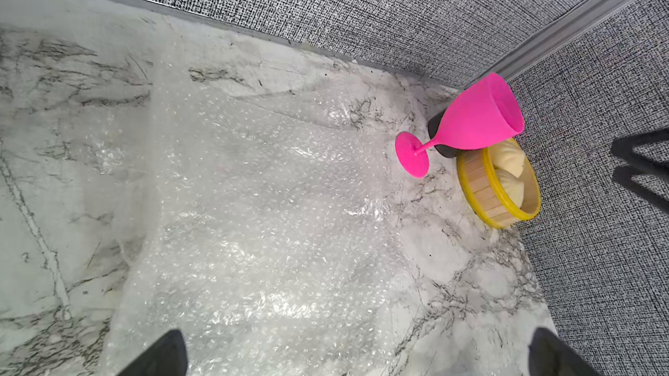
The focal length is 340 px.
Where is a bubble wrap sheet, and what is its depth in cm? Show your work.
Pixel: (269, 263)
Endpoints: (143, 250), (389, 296)
Span in the image = √((389 - 143)² + (296 - 250)²) = 250 px
Actual span ≈ 26.5 cm
Depth = focal length · actual span / span in the image = 340 · 26.5 / 250 = 36.0 cm
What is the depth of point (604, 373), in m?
0.615
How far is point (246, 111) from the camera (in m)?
0.388
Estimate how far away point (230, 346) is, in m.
0.288
